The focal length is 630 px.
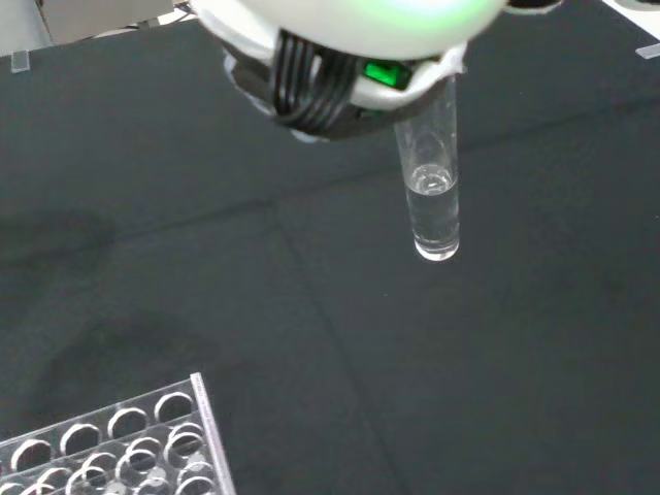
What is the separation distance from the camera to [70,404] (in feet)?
1.349

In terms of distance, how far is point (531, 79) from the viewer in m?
0.658

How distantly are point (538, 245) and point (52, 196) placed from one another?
16.07 inches

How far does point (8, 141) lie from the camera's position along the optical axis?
59.7 centimetres

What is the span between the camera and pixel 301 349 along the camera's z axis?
0.438m

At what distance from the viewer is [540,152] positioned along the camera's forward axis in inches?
22.80

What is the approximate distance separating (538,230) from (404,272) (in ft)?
0.393

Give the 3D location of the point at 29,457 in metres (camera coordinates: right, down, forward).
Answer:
(-0.175, 0.121, 0.367)

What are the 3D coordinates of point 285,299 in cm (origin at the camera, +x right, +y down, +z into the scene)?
(-3.6, 3.8, 46.7)

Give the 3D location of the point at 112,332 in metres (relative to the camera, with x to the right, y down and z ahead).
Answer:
(-0.156, 0.060, 0.449)

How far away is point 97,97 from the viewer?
644mm

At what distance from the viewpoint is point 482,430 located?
39.6 cm

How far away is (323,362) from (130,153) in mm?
289

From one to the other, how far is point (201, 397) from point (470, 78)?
0.468 meters

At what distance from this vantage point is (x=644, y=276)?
47.8cm

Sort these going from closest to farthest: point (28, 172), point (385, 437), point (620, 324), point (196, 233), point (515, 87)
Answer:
point (385, 437) → point (620, 324) → point (196, 233) → point (28, 172) → point (515, 87)

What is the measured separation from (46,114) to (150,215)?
0.622ft

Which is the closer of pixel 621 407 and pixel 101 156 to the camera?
pixel 621 407

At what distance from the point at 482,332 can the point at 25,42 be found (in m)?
1.116

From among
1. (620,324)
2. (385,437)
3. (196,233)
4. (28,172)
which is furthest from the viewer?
(28,172)

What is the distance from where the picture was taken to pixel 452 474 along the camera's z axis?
0.377m

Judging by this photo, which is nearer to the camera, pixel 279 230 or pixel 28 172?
pixel 279 230

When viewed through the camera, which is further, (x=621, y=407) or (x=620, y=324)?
(x=620, y=324)
